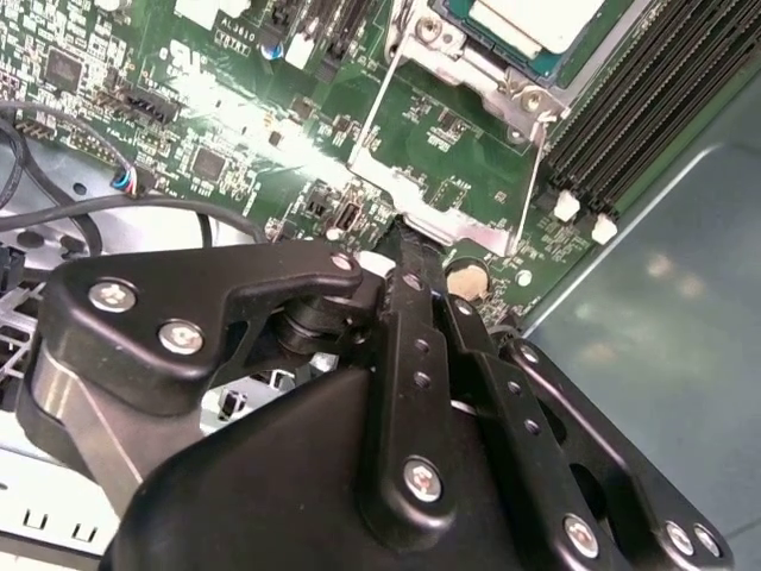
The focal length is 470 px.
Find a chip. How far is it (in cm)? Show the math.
Location: (64, 70)
Opposite edges: (59, 88), (67, 55)
Span in the image = sqrt((67 - 59)**2 + (88 - 55)**2) = 34 px
Real span ~ 1.2 cm
Depth = focal length * real span / span in the image = 470 * 1.2 / 34 = 16.6 cm
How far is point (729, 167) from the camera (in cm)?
16.8
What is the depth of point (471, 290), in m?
0.22
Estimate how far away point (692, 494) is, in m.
0.13
